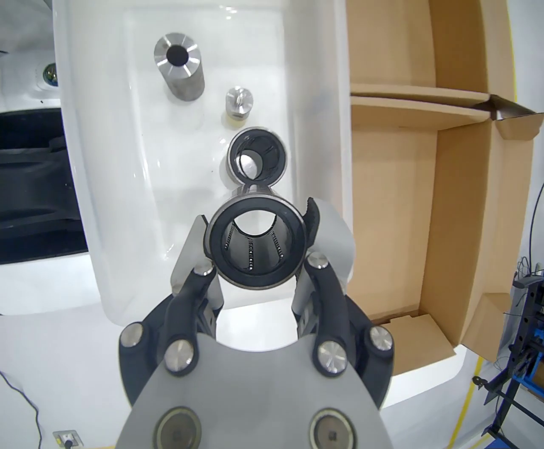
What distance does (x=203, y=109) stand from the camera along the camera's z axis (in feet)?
0.72

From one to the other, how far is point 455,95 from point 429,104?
1.51 inches

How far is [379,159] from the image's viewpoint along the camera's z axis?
268mm

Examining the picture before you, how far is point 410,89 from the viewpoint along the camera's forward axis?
192 millimetres

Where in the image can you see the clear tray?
[98, 178]

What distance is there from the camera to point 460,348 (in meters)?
0.39

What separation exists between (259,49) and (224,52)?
3.9cm

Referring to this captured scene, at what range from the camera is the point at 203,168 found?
0.759 ft

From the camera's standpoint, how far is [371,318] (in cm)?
31.0

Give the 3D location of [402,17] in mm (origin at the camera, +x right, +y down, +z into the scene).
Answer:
(180, -261, 239)

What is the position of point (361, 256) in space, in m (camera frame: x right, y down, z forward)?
(0.138, 0.058, 0.288)

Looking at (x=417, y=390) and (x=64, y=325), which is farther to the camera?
(x=64, y=325)

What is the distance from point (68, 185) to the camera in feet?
1.55

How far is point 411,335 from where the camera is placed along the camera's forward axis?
0.29 metres

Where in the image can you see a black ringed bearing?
(254, 254)

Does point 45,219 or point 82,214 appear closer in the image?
point 82,214

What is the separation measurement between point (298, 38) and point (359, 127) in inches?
4.75

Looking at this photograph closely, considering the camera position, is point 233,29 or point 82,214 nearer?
point 82,214

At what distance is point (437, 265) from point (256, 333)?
0.29 metres
